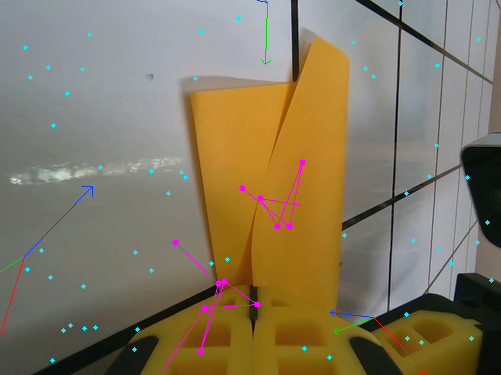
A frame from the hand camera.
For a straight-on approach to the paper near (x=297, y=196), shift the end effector 15 mm right and 23 mm up.
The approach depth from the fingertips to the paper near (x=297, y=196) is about 25 mm.
